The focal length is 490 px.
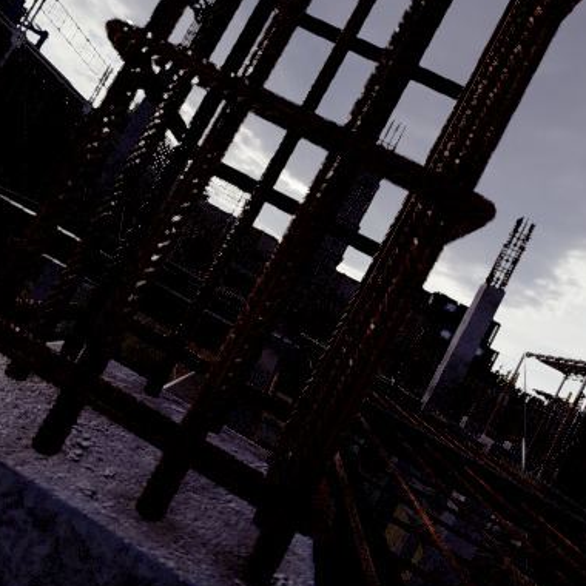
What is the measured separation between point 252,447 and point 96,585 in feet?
1.87

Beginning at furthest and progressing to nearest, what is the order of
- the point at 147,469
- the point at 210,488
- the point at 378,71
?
the point at 210,488 → the point at 147,469 → the point at 378,71

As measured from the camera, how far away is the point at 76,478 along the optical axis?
0.58 metres

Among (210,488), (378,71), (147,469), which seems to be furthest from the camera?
(210,488)

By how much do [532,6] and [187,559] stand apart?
2.95ft

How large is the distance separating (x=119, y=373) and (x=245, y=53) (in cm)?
71

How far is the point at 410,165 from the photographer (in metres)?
0.57

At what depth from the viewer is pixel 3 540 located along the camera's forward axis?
0.52m

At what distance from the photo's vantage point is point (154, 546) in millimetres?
541

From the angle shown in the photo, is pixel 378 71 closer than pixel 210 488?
Yes

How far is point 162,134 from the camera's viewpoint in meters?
0.76

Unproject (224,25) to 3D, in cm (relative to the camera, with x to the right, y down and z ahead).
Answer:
(-11, -44, 77)

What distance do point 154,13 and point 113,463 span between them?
0.60 m

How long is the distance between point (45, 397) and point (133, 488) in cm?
22

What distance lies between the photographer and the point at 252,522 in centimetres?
73

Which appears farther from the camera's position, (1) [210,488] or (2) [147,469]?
(1) [210,488]

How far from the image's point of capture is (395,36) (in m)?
0.61

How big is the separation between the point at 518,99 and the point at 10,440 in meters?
0.73

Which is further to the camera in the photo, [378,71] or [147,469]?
[147,469]

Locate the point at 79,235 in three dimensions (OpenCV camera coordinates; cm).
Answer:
(-478, -131, 1062)

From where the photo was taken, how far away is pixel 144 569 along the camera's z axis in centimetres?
51

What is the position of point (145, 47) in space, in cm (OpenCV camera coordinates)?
(-18, -30, 58)

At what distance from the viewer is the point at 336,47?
1.06 m
